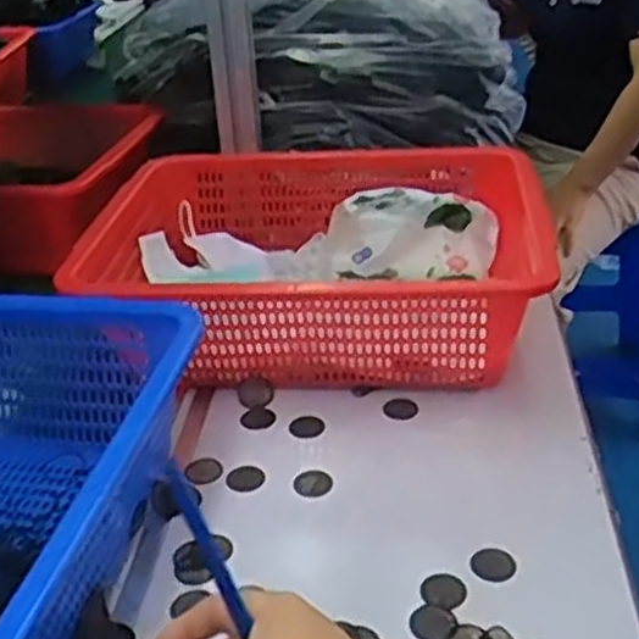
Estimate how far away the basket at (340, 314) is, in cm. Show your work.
Edge pixels: (57, 270), (559, 270)
Real size ≈ 45.0 cm
Size in pixels = 559 - 57 = 502 px
Focal length ≈ 910 px
Depth = focal length × real size / size in pixels = 910 × 45.0 / 502 = 81.6 cm
